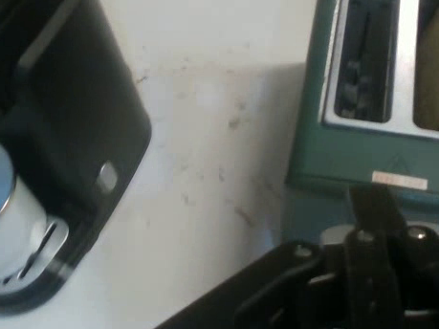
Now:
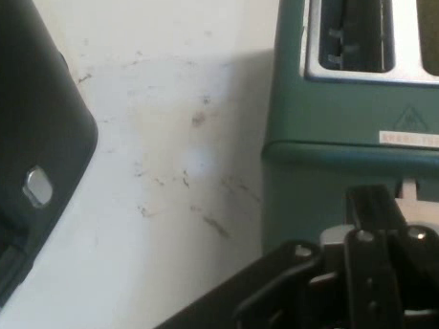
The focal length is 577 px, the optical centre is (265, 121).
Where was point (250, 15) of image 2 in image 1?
[283, 30]
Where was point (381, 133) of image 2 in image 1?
[374, 173]
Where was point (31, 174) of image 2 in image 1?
[103, 167]
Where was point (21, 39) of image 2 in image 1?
[103, 66]
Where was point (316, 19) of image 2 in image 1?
[334, 73]
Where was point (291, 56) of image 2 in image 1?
[312, 104]
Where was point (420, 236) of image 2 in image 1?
on the gripper
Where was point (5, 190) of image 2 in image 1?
[84, 181]
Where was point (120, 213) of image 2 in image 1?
[167, 199]
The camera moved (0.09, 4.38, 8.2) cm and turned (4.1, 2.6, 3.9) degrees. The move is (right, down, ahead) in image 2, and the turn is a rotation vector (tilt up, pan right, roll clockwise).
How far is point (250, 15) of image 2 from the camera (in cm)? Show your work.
In image 1: (283, 30)
Lens distortion: small
Corrected for the turn = (283, 30) rotated by (-4.1, -2.6, -3.9) degrees = (252, 72)
Disparity in y = 72 - 15 = 57 px
Pixels from centre = 72 - 121 = -49 px
Depth = (focal length * move down - pixels from centre * move ahead) / disparity = (577 * 4.38 - (-49) * 8.2) / 57 = (2527.26 - (-401.8)) / 57 = 2929.06 / 57 = 51.4 cm
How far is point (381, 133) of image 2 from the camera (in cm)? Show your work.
In image 1: (374, 173)
Lens distortion: small
Corrected for the turn = (374, 173) rotated by (-4.1, -2.6, -3.9) degrees = (353, 208)
Disparity in y = 208 - 133 = 75 px
Pixels from centre = 208 - 121 = 87 px
Depth = (focal length * move down - pixels from centre * move ahead) / disparity = (577 * 4.38 - 87 * 8.2) / 75 = (2527.26 - 713.4) / 75 = 1813.86 / 75 = 24.2 cm
